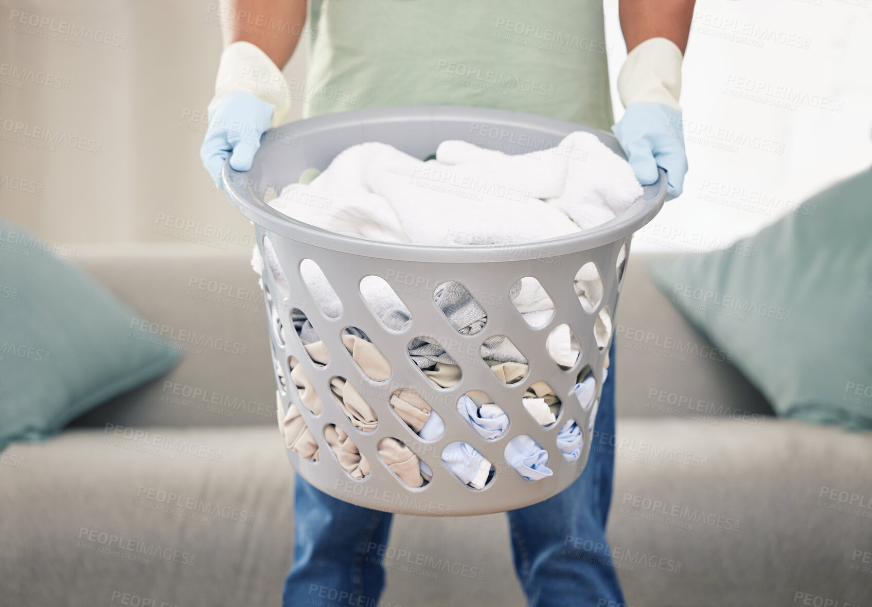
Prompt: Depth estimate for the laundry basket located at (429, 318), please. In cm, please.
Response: 73.0

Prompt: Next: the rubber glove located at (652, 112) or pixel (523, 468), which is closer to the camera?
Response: pixel (523, 468)

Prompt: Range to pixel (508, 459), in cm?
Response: 81.3

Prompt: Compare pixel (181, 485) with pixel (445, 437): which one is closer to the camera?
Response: pixel (445, 437)

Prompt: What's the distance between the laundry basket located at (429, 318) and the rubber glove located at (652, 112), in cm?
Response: 42.9

